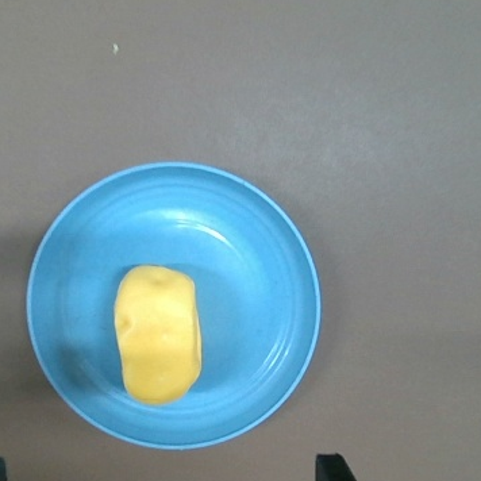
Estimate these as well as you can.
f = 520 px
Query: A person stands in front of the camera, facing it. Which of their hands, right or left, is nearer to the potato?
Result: Right
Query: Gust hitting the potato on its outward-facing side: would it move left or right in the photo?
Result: Right
